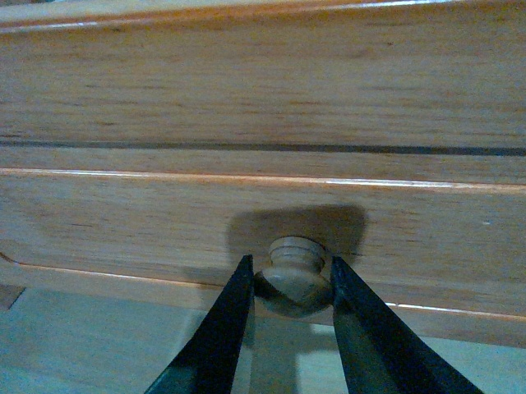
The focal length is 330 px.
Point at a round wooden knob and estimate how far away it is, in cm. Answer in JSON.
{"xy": [295, 281], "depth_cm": 8.7}
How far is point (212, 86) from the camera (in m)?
0.066
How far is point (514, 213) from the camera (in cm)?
7.9
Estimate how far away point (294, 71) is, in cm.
6.1
